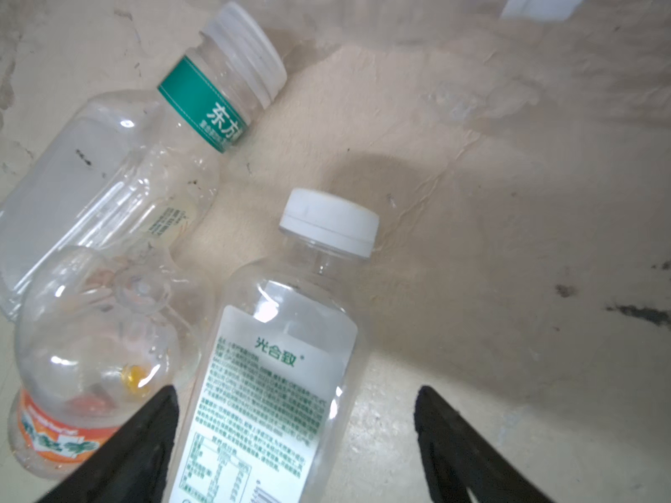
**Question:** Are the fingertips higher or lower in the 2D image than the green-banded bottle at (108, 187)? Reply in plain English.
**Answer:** The fingertips are lower in the 2D image.

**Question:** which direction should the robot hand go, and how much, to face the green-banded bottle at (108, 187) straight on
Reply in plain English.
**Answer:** 77 mm to the left and 56 mm up to line up with the green-banded bottle at (108, 187).

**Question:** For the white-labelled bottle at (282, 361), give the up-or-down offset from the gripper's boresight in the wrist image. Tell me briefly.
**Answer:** The white-labelled bottle at (282, 361) is 2 mm up.

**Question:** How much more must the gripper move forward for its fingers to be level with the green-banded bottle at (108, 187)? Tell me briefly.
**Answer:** About 55 mm, forward only.

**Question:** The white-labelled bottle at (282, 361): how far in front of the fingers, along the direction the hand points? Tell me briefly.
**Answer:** Roughly 17 mm ahead of the tips.

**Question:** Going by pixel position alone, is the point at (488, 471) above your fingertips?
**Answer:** No.

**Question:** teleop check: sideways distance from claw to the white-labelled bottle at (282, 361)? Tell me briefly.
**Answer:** Estimate: 5 mm to the left.

